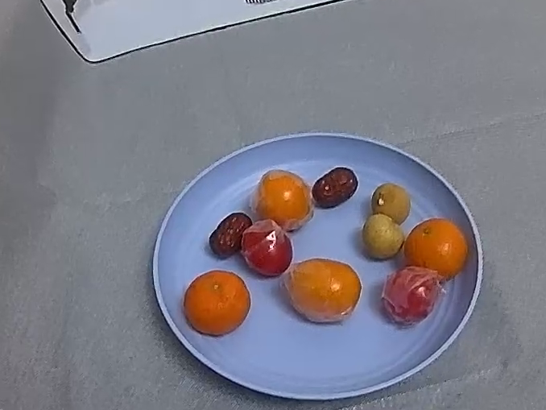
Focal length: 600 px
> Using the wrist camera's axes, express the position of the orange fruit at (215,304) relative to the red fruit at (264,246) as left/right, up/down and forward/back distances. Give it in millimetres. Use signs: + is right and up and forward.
(-29, -33, -19)
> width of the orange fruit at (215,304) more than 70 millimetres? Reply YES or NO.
NO
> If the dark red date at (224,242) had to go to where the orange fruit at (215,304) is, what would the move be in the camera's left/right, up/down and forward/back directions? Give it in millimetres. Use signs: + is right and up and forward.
(-6, -36, -36)
